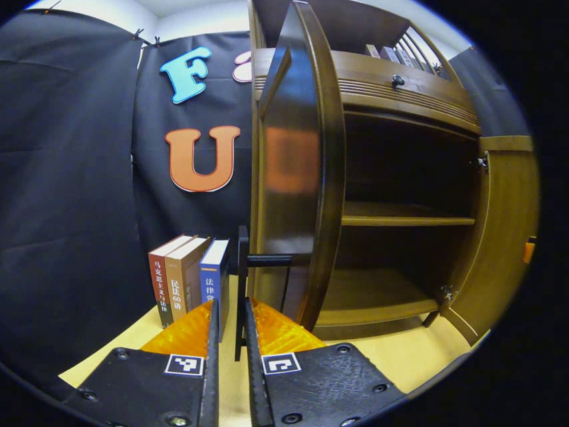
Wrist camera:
how about point (286,354), is it farther than 3 cm from the camera
(yes/no)
Yes
Range to point (219,217)? Round it.
81 cm
Camera distance of point (213,100)? Round it.
69 cm
Based on this photo, what's the distance between point (286,354) and point (334,295)? Round it.
55 cm
